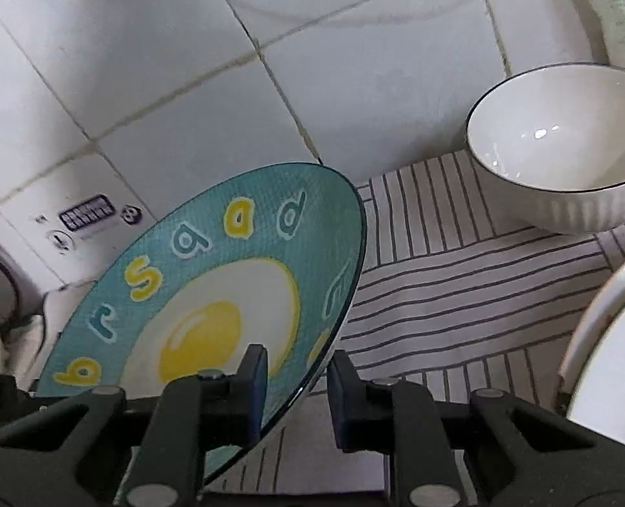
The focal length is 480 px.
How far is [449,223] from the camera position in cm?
28.4

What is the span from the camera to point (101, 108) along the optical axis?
12.61 inches

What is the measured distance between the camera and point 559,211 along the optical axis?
197 millimetres

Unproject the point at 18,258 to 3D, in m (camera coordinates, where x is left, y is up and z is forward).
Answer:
(0.308, -0.006, 0.435)

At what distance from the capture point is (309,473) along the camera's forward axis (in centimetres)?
21.1

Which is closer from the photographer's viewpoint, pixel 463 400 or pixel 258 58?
pixel 463 400

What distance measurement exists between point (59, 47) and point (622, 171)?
0.374 m

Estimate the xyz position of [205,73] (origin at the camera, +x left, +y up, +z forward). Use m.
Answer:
(0.072, 0.122, 0.303)

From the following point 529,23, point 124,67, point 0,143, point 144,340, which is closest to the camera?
point 144,340

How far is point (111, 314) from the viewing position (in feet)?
0.861

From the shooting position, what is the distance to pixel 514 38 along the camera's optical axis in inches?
10.74

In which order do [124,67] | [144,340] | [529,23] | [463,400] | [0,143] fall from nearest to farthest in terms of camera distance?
[463,400], [144,340], [529,23], [124,67], [0,143]

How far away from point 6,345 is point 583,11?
0.615 m

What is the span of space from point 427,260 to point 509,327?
0.069 meters

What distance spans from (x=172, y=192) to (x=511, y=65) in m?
0.275

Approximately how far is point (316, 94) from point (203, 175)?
11.1cm

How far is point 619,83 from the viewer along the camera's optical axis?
0.222 metres

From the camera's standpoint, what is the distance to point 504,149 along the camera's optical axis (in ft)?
0.825

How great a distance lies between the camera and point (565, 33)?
264 millimetres

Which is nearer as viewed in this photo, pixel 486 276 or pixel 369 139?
pixel 486 276

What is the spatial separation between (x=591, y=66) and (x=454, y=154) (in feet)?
0.383

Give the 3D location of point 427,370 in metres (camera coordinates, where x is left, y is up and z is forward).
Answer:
(-0.056, -0.057, 0.223)

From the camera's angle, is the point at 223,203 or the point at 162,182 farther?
the point at 162,182
